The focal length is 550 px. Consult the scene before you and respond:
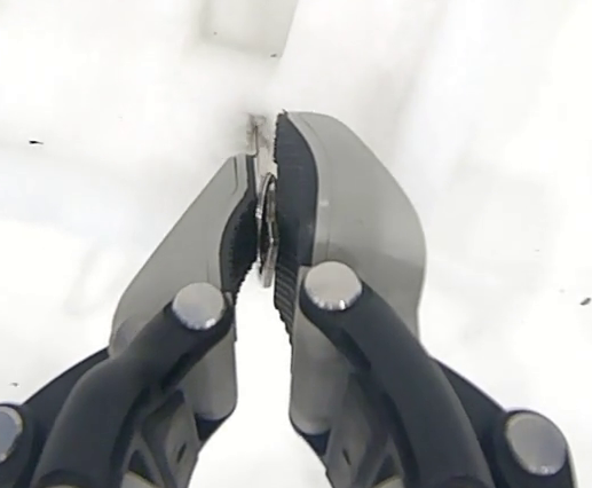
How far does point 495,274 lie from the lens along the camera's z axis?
0.676ft

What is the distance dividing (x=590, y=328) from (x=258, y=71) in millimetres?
163

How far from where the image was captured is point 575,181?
18.3 centimetres

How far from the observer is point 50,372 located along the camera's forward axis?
253mm

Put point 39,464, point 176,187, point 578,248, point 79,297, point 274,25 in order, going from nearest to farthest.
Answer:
point 39,464 < point 274,25 < point 176,187 < point 578,248 < point 79,297

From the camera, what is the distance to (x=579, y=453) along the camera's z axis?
25.4cm

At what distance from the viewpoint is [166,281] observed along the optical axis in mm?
95

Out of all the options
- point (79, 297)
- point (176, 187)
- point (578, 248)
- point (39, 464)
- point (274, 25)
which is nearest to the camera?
point (39, 464)

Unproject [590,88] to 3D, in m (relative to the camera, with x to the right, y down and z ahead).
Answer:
(0.092, -0.048, 0.165)

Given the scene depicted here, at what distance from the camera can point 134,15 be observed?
0.449ft

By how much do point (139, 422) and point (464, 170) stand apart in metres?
0.141

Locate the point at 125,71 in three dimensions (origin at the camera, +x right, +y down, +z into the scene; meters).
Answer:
(-0.048, -0.048, 0.146)

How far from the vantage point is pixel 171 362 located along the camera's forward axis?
8.0cm

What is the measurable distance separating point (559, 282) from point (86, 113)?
0.175 m

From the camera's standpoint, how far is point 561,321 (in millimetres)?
215

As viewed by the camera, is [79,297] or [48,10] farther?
[79,297]

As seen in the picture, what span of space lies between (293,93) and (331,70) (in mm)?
12

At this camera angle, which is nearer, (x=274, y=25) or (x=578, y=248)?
(x=274, y=25)

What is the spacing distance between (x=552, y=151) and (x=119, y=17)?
0.141 meters

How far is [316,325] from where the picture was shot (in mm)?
82

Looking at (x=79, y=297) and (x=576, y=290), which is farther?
(x=79, y=297)

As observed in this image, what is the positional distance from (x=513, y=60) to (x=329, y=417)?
124mm

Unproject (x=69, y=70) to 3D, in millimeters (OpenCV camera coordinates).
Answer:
(-65, -48, 147)
